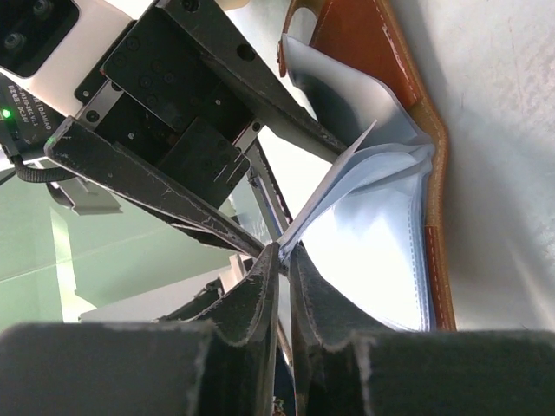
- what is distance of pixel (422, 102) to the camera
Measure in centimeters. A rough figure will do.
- around 12 centimeters
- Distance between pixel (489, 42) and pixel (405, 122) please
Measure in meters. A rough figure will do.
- around 0.04 meters
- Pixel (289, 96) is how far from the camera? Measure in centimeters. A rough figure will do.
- around 17 centimeters
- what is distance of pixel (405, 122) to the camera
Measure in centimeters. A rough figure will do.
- around 13 centimeters
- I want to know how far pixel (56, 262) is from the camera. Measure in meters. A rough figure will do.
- around 1.80 meters
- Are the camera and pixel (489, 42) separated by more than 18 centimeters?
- nope
